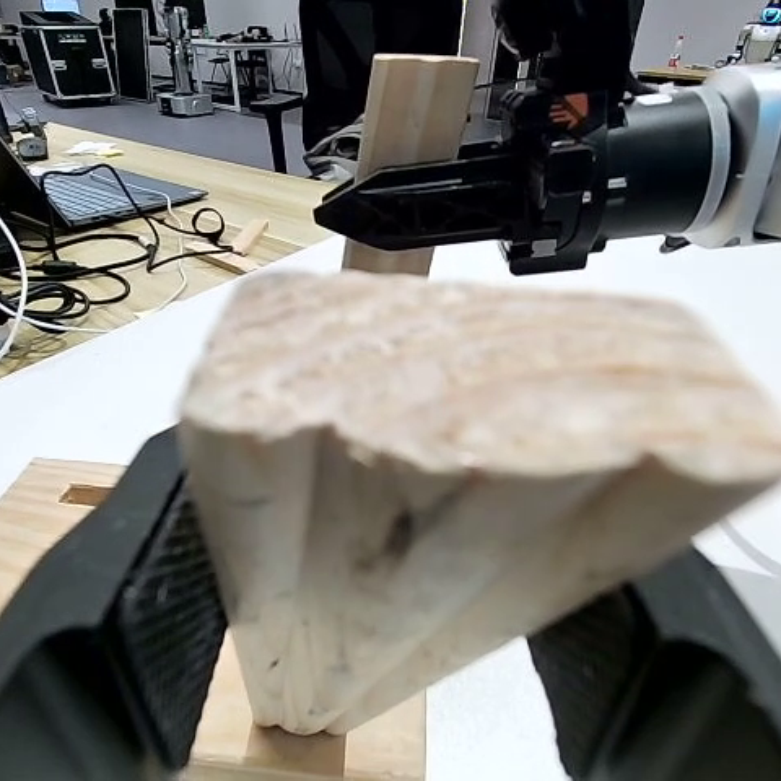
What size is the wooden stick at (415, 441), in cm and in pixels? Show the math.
Real span ≈ 6.8 cm
Opposite edges: (212, 550), (673, 305)
Apparent span = √((673 - 212)² + (550 - 305)²) = 522 px
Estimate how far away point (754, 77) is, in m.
0.160
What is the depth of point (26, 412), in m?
0.360
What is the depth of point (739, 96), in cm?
16.2
